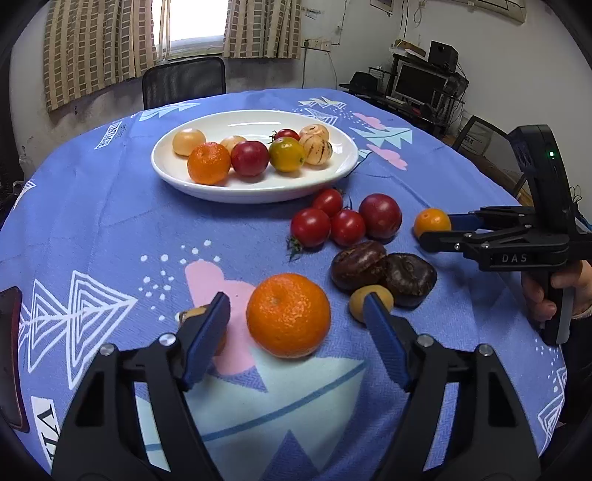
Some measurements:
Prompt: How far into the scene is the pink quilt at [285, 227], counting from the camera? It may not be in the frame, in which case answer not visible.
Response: not visible

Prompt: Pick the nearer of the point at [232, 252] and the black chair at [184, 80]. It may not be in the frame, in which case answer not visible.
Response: The point at [232, 252]

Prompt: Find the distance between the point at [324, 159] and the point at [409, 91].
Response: 170.0 centimetres

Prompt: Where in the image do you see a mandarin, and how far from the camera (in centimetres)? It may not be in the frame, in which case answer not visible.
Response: [289, 315], 10.2 centimetres

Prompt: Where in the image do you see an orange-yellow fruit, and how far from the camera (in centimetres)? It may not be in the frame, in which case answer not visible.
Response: [432, 222], 17.8 centimetres

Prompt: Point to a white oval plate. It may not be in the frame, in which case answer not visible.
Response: [255, 192]

